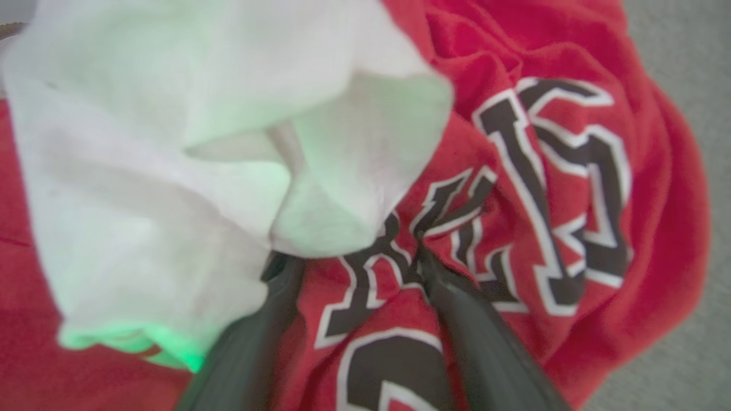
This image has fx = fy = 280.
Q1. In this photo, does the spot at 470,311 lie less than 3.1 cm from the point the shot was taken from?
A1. No

